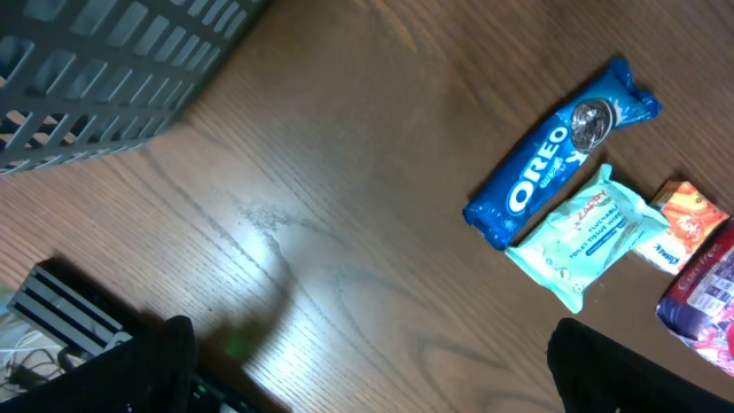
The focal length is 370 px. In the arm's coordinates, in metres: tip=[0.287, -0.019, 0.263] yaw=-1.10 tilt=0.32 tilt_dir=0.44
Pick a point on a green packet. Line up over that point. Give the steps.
Green packet: pixel (604, 221)
Spot straight below the gripper: (365, 203)
Error right in the picture ≈ 0.209 m
Error up in the picture ≈ -0.008 m
Picture right, in the arm's axes = (cos(yaw), sin(yaw)) = (cos(-1.10), sin(-1.10)) = (0.454, -0.891)
Picture up, in the arm's axes = (-sin(yaw), cos(yaw)) = (0.891, 0.454)
Move = error right × picture right + error up × picture up = 0.209 × (0.454, -0.891) + (-0.008) × (0.891, 0.454) = (0.088, -0.190) m
New position = tip + move = (0.287, -0.019) + (0.088, -0.190) = (0.375, -0.209) m
Length of the move = √(0.088² + (-0.190)²) = 0.209 m
Lined up to begin with (within 0.02 m)? 0.209 ≥ 0.02, so no
